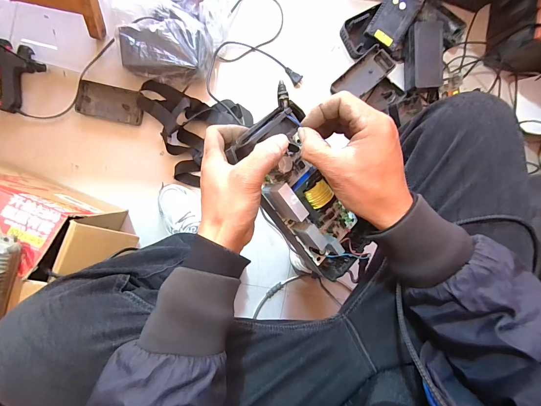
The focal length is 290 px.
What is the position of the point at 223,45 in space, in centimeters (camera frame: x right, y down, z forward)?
(-11.8, -39.9, 72.7)

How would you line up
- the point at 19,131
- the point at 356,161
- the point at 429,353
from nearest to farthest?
the point at 356,161, the point at 429,353, the point at 19,131

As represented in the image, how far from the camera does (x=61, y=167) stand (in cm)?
71.6

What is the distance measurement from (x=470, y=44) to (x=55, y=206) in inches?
43.98

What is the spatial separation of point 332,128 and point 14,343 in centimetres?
37.4

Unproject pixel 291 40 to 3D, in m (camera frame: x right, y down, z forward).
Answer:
(0.056, -0.439, 0.775)

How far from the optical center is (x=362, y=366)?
325 mm

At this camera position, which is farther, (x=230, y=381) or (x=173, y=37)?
(x=173, y=37)

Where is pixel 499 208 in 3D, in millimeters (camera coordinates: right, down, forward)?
(265, 7, 332)

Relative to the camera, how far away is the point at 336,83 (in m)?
0.775

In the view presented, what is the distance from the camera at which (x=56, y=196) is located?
55.4 centimetres

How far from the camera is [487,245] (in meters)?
0.267

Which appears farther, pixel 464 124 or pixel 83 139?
pixel 83 139

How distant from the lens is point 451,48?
0.826 meters

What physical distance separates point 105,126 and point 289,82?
490 mm

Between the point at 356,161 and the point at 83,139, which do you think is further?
the point at 83,139

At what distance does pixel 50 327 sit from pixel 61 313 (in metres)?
0.013

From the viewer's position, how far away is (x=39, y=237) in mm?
459

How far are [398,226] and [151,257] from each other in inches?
14.92

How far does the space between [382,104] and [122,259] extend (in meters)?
0.753

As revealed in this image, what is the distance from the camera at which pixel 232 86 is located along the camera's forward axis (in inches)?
29.87

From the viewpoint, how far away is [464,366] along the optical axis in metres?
0.288

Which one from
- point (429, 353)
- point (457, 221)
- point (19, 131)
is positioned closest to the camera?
point (429, 353)
